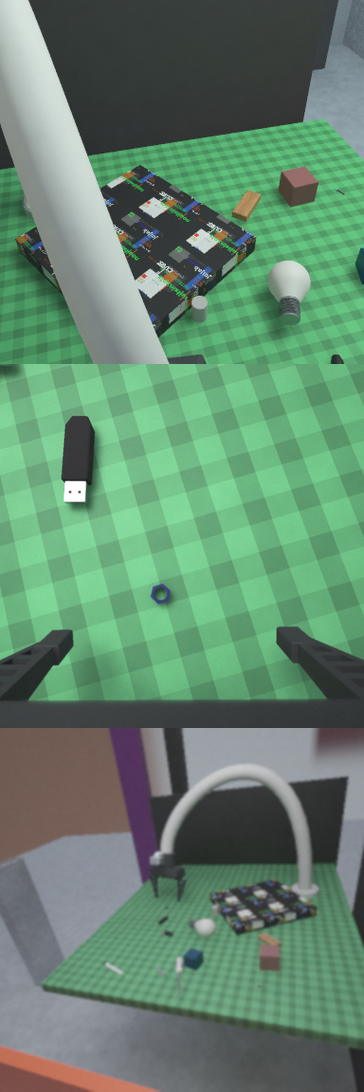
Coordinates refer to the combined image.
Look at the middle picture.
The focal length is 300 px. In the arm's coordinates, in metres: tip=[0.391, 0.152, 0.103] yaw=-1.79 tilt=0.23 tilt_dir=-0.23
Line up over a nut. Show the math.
Nut: at (154, 596)
Going straight down, the gripper lands at: (173, 629)
Offset right in the picture ≈ -0.010 m
Offset up in the picture ≈ 0.018 m
Picture right, in the arm's axes = (cos(yaw), sin(yaw)) = (cos(-1.79), sin(-1.79)) = (-0.217, -0.976)
Picture up, in the arm's axes = (-sin(yaw), cos(yaw)) = (0.976, -0.217)
Move = offset right × picture right + offset up × picture up = -0.010 × (-0.217, -0.976) + 0.018 × (0.976, -0.217) = (0.020, 0.006) m
Target = tip + move = (0.391, 0.152) + (0.020, 0.006) = (0.411, 0.158) m
Length of the move = √(0.020² + 0.006²) = 0.021 m
Lined up already (within 0.02 m)? 0.021 ≥ 0.02, so no
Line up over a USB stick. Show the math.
USB stick: at (77, 459)
Going straight down, the gripper lands at: (173, 629)
Offset right in the picture ≈ -0.050 m
Offset up in the picture ≈ 0.093 m
Picture right, in the arm's axes = (cos(yaw), sin(yaw)) = (cos(-1.79), sin(-1.79)) = (-0.217, -0.976)
Picture up, in the arm's axes = (-sin(yaw), cos(yaw)) = (0.976, -0.217)
Move = offset right × picture right + offset up × picture up = -0.050 × (-0.217, -0.976) + 0.093 × (0.976, -0.217) = (0.102, 0.029) m
Target = tip + move = (0.391, 0.152) + (0.102, 0.029) = (0.493, 0.181) m
Length of the move = √(0.102² + 0.029²) = 0.106 m
Lined up already (within 0.02 m)? 0.106 ≥ 0.02, so no
